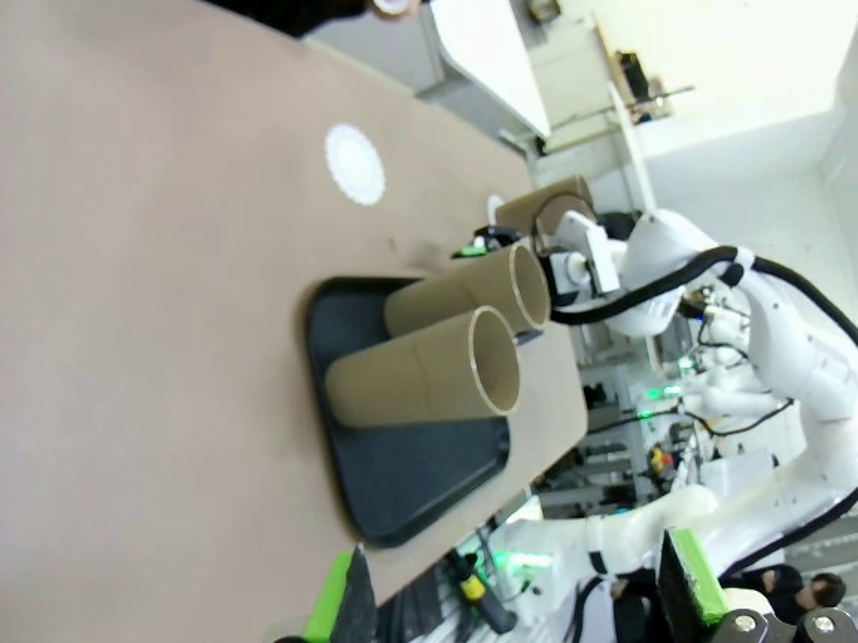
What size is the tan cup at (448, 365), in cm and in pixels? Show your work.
Physical span ≈ 17.0 cm
Edge pixels: (324, 378), (517, 359)
Span in the image = √((517 − 324)² + (378 − 359)²) = 194 px
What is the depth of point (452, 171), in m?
0.787
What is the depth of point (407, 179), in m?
0.669
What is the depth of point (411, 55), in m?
2.656
